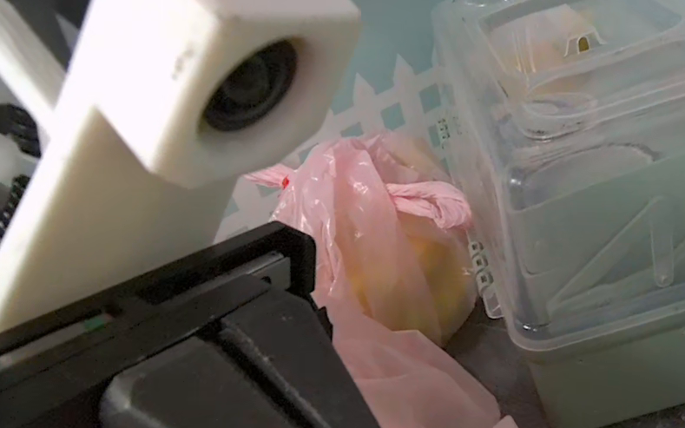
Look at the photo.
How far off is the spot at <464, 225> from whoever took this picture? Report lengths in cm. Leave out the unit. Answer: 39.1
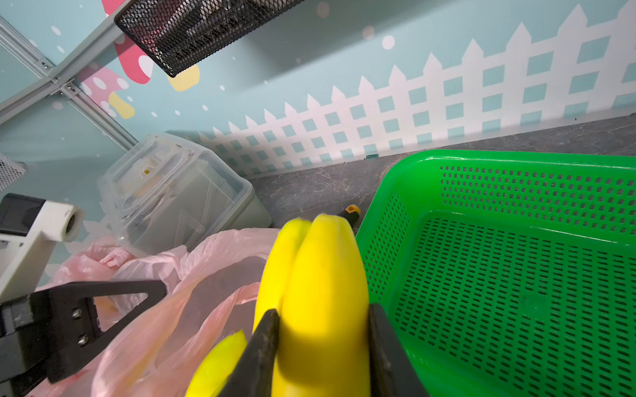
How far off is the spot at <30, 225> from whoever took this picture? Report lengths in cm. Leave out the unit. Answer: 20.7
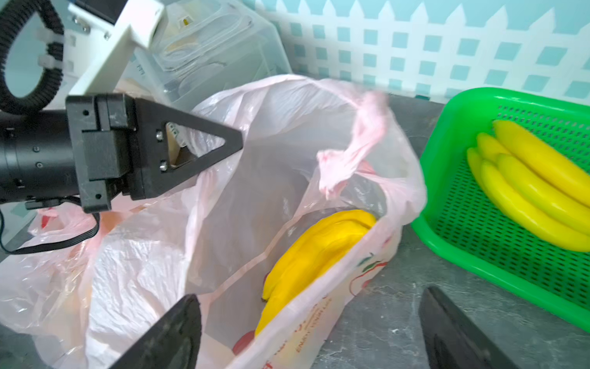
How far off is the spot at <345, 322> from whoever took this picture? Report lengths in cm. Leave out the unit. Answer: 35.5
